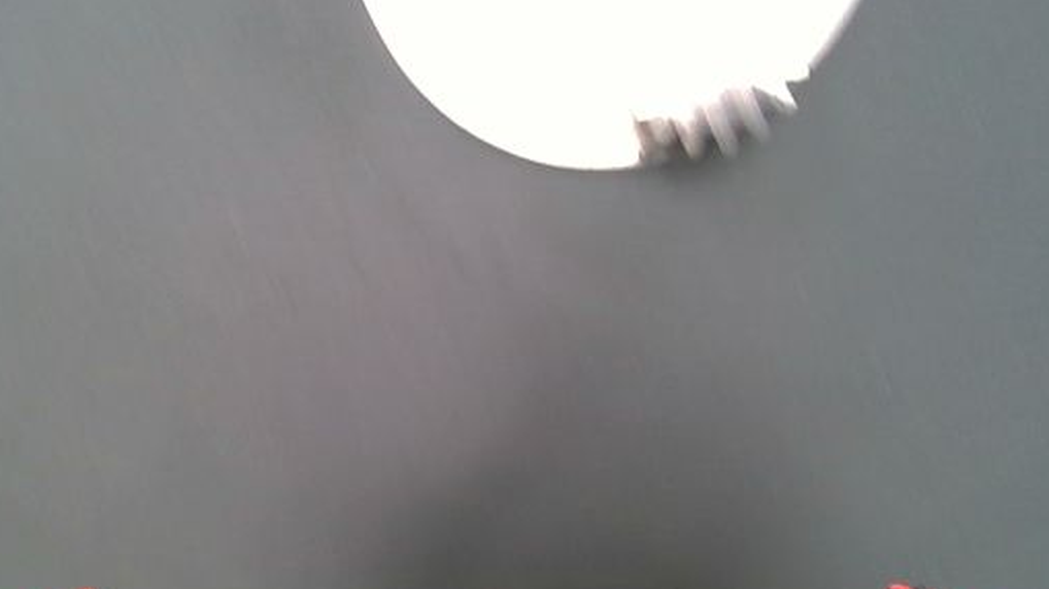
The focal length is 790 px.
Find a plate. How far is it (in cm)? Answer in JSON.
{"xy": [580, 52], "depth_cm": 20.4}
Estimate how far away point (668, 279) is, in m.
0.22
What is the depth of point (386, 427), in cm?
25.1
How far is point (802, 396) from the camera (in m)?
0.23
